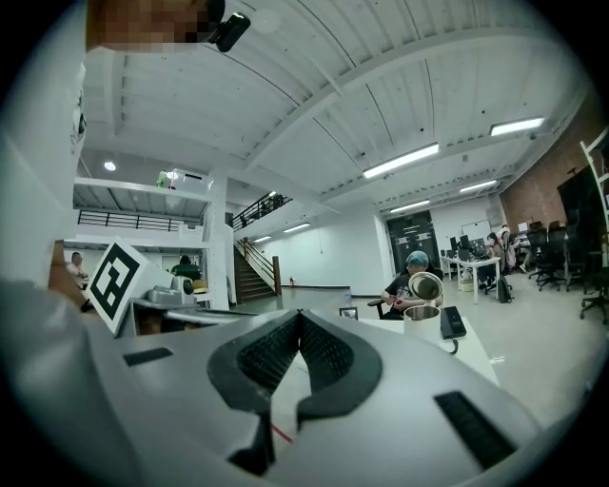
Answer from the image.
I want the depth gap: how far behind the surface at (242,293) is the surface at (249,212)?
2.50 m
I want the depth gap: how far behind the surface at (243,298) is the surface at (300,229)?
1.95 m
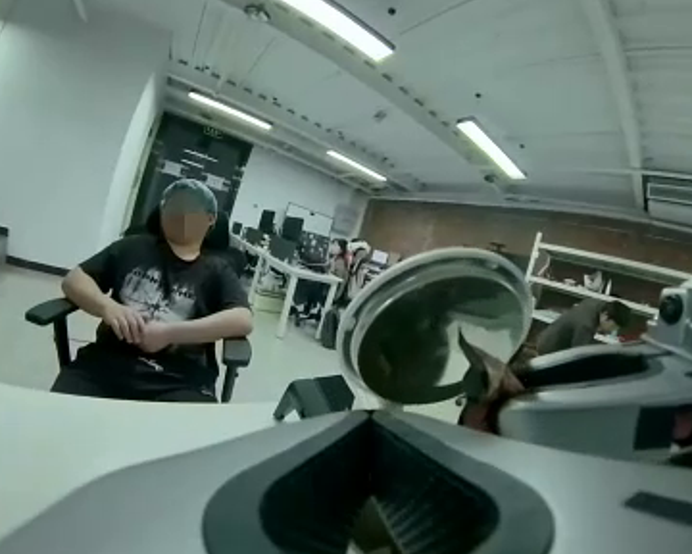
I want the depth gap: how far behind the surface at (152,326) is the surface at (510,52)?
0.90 m
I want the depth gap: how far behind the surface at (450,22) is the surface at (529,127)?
0.90 m
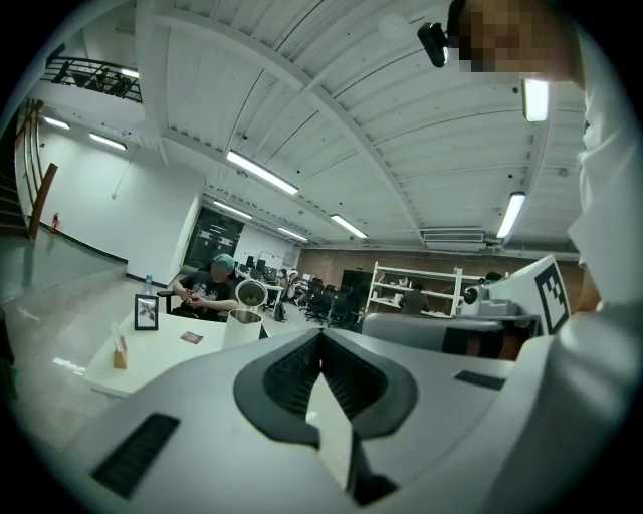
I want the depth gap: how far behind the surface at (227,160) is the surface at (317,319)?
2.11 m
